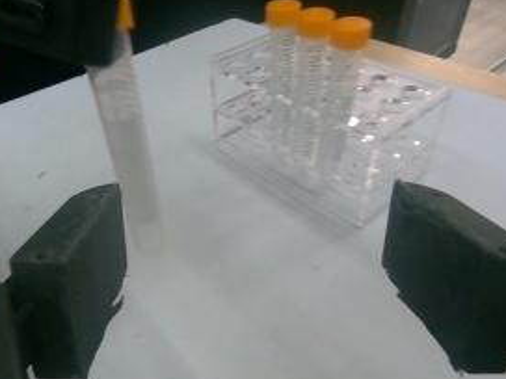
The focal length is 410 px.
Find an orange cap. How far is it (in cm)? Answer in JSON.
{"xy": [350, 28], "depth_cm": 21.4}
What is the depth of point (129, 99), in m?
0.152
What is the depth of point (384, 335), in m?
0.216
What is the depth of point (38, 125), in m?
0.394
